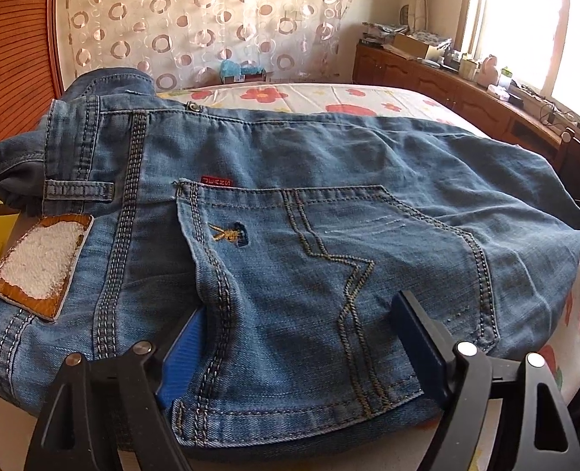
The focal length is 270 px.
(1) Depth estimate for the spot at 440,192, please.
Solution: roughly 0.174 m
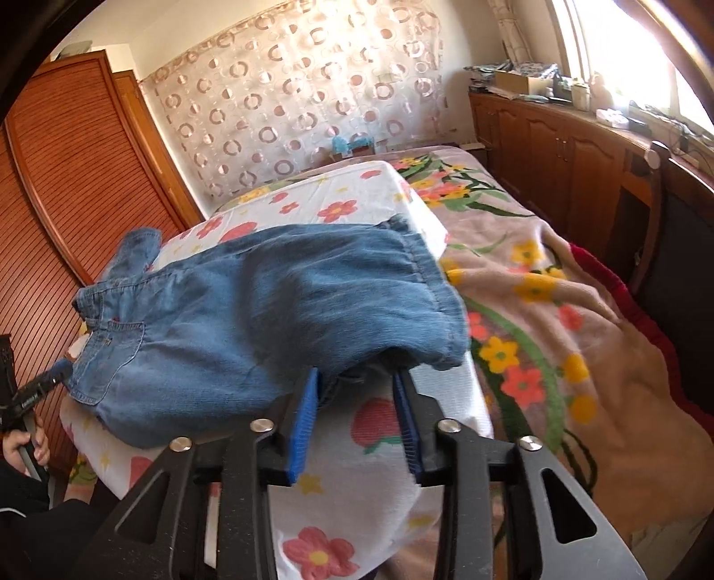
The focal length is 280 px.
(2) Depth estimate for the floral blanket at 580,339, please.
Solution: roughly 0.347 m
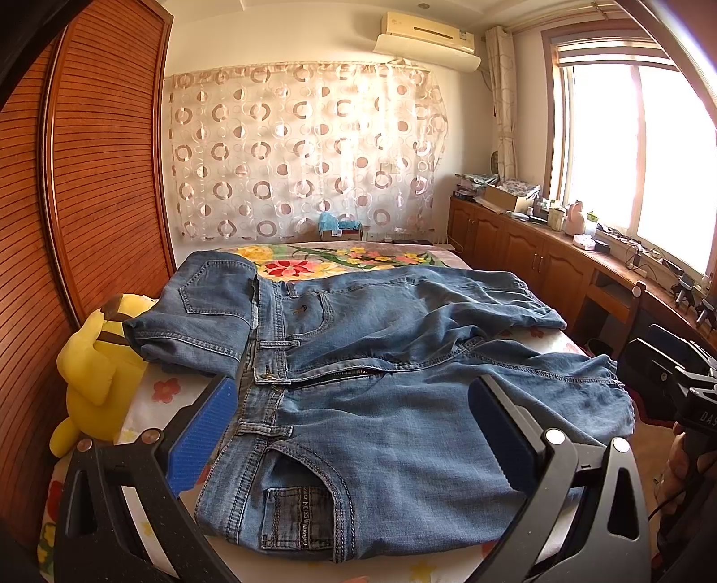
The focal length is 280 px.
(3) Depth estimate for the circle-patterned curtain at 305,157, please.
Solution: roughly 1.819 m
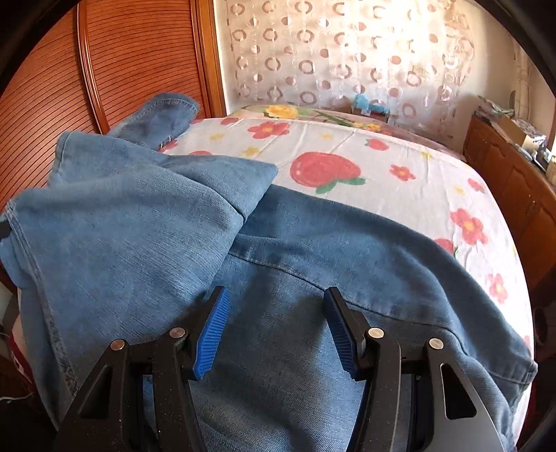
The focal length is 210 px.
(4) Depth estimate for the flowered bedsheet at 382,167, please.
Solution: roughly 0.236 m
